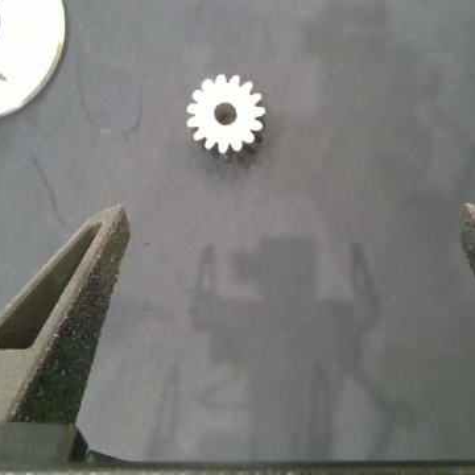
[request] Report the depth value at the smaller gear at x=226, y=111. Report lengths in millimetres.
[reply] 290 millimetres
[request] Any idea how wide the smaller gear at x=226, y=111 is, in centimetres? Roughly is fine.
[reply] 5 centimetres
